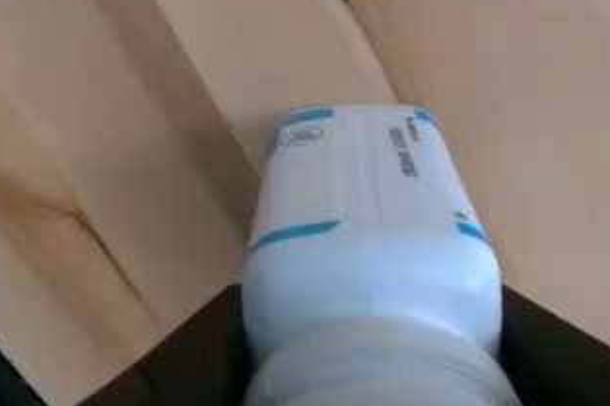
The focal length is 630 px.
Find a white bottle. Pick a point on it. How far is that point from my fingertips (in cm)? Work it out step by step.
Where the fingertips would meet: at (362, 307), depth ~ 10.9 cm
White bottle: at (370, 239), depth ~ 8.1 cm
Ahead = object depth - fingertip depth = 8.1 - 10.9 = -2.8 cm
Right of the fingertips ~ -0.2 cm
Down from the fingertips ~ -1.3 cm
Straight-line distance = sqrt(ahead**2 + right**2 + down**2) = sqrt((-2.8)**2 + (-0.2)**2 + (-1.3)**2) = 3.1 cm
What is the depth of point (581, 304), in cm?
15.2
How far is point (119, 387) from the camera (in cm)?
6.7
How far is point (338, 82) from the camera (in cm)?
13.3
